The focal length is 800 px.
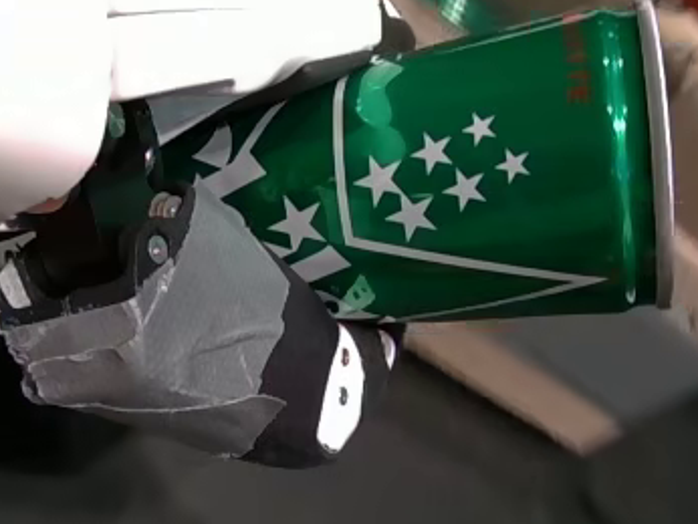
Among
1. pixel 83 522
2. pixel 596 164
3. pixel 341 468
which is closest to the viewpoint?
pixel 596 164

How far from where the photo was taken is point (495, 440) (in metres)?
0.315

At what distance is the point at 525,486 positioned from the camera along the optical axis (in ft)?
1.023

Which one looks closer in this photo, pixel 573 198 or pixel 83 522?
pixel 573 198

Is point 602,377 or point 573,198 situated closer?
point 573,198

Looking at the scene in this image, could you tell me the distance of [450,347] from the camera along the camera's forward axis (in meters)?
0.302

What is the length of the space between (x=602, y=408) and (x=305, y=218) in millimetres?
206

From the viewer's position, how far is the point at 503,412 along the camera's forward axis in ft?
1.081

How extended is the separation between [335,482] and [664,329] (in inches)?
4.82

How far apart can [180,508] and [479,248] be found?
0.115 meters

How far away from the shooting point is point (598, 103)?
13.7cm

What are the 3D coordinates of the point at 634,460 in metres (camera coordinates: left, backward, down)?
(-0.131, -0.372, 0.092)

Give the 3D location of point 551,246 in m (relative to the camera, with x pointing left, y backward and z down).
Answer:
(-0.035, -0.143, -0.003)

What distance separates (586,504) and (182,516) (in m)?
0.190

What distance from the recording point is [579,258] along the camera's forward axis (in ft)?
0.471

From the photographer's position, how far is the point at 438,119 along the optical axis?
0.144 m

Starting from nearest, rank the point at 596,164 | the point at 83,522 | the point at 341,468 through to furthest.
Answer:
1. the point at 596,164
2. the point at 83,522
3. the point at 341,468

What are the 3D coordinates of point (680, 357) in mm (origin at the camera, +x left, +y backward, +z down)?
(-115, -285, 34)

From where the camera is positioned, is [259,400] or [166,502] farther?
[166,502]

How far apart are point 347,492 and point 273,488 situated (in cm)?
2.9

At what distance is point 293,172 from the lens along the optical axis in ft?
0.497

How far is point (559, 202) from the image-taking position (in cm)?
14.0
